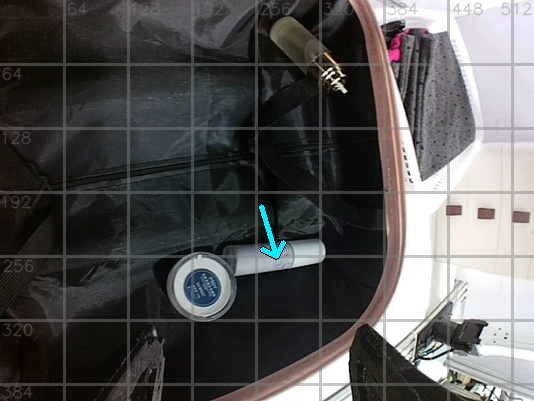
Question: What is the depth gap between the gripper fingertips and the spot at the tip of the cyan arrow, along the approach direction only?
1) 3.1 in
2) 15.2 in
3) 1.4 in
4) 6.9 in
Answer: 4)

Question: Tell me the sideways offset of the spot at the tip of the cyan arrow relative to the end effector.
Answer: Right by 0.7 in

